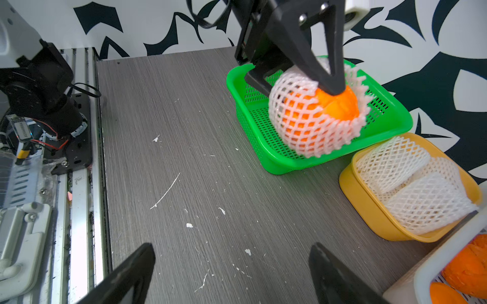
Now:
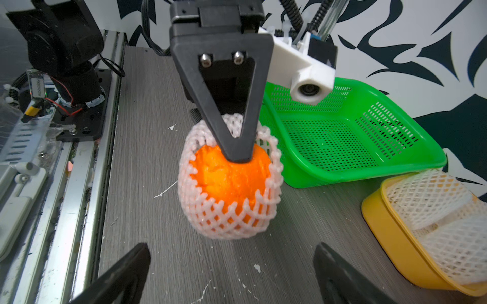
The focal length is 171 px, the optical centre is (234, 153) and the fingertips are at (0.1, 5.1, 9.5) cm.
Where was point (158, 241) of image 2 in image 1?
[160, 246]
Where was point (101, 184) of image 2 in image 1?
[101, 206]
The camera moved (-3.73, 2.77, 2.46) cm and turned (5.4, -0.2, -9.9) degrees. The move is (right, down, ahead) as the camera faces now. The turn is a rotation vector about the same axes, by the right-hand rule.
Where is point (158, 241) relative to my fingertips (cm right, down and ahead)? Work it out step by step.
Match in image 1: (160, 246)
Lens distortion: small
Without the rotation = (160, 246) rotated by (-5.4, 0.2, 9.9) degrees = (140, 253)
Shift in x = 140 − 158 = -18 px
Pixels from centre = 140 − 234 = -94 px
Depth = (focal length × move right − pixels from centre × move ahead) ÷ shift = (171 × (-3.73) − (-94) × 2.46) ÷ (-18) = (-637.83 − (-231.24)) ÷ (-18) = -406.59 ÷ (-18) = 22.6 cm
Right of the camera ≈ -10.0 cm
Down from the camera ≈ 10.8 cm
Offset = (right, down, depth) − fingertips = (-10.0, 10.8, 22.6) − (0.1, 5.1, 9.5) = (-10.1, 5.7, 13.1) cm
Is that point where the fingertips would close? no
